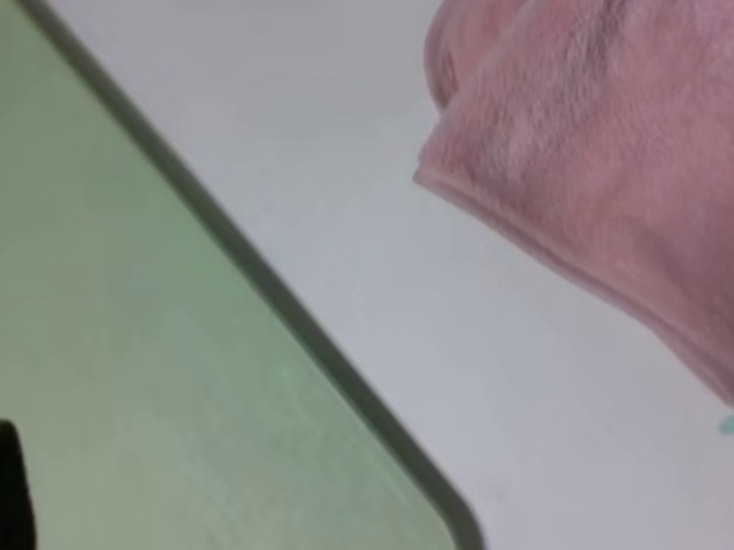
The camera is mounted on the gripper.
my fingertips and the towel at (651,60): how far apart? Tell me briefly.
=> The fingertips are 24.1 centimetres from the towel at (651,60).
